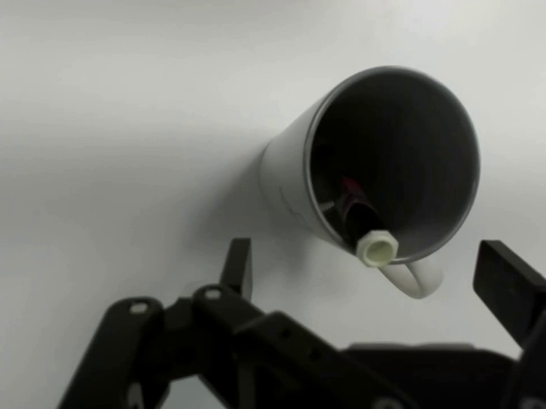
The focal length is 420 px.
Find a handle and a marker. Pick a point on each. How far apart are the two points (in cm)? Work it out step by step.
Handle: pixel (430, 276), depth: about 21.2 cm
Marker: pixel (362, 221), depth: about 17.6 cm
Gap in the image plane: about 5.0 cm
Depth gap = 21.2 - 17.6 = 3.6 cm
Distance = sqrt(gap in the image plane^2 + depth gap^2) = sqrt(5.0^2 + 3.6^2) = 6.2 cm
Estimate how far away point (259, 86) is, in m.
0.293
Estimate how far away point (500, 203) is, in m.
0.348
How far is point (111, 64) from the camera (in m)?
0.267
